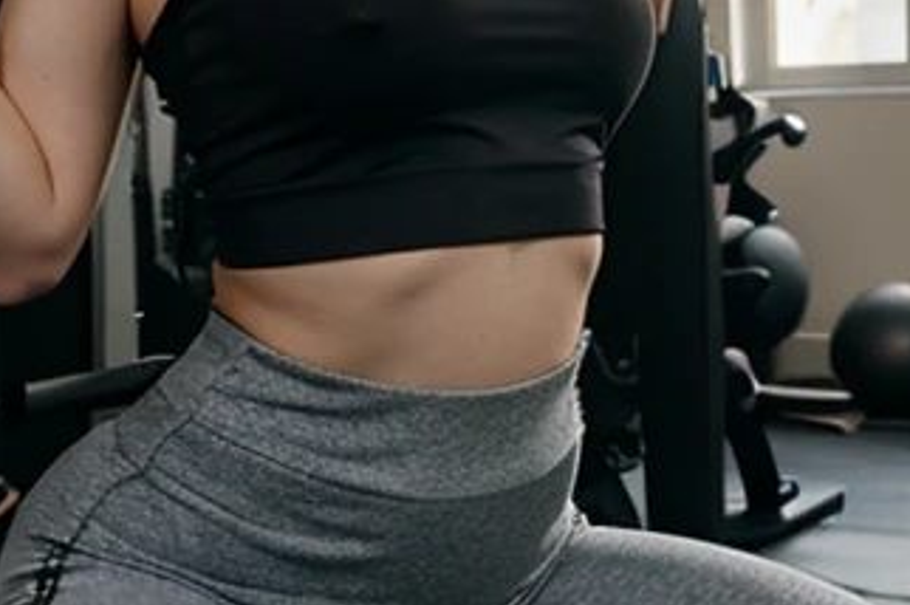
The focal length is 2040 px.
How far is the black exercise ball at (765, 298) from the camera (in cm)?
510.2
